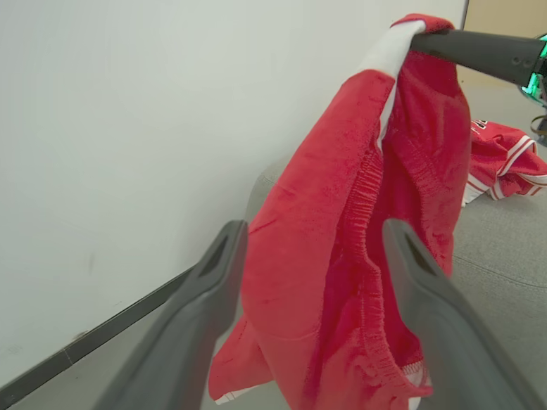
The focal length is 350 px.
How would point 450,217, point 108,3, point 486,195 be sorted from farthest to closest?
point 108,3 → point 486,195 → point 450,217

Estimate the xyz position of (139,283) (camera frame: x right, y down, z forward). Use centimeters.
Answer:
(-26.0, 15.4, 72.7)

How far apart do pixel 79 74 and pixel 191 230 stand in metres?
0.368

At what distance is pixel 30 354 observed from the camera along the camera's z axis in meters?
0.620

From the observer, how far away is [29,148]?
509 millimetres

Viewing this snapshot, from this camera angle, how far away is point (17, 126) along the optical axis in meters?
0.490

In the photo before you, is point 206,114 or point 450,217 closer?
point 450,217

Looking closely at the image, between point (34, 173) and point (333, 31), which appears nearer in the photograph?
point (34, 173)

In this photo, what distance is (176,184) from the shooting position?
70.4 cm

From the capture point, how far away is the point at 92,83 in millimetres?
532

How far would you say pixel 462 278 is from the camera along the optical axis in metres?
0.372

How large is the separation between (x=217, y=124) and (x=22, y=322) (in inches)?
18.31

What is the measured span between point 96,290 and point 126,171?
0.736 feet

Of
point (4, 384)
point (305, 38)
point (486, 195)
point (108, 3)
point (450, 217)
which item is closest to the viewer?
point (450, 217)

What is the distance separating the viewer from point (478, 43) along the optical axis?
0.155 metres

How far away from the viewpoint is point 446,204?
199 millimetres

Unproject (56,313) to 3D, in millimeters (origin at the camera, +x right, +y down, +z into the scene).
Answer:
(-357, 179, 626)

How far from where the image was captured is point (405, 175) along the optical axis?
19.8cm

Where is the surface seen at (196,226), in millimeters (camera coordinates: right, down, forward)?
(-164, 46, 782)

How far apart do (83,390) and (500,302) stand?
2.182ft

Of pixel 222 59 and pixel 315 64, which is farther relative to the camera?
pixel 315 64

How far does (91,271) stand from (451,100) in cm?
64.4

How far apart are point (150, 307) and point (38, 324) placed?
20.1cm
